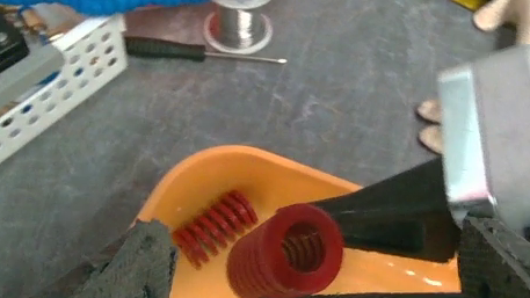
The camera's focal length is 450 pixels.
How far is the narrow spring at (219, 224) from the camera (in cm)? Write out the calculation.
Real size ~ 5.3 cm
Opposite edges: (183, 252), (249, 202)
Apparent size = sqrt((249 - 183)**2 + (252 - 202)**2) = 83 px
Depth = focal length * real size / apparent size = 450 * 5.3 / 83 = 28.7 cm
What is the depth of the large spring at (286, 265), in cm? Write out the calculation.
Real size ~ 2.7 cm
Opposite edges: (276, 214), (293, 297)
Apparent size = sqrt((293 - 276)**2 + (297 - 214)**2) = 85 px
Depth = focal length * real size / apparent size = 450 * 2.7 / 85 = 14.3 cm
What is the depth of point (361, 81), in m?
0.431
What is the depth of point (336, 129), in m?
0.395
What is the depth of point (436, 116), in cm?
40.4
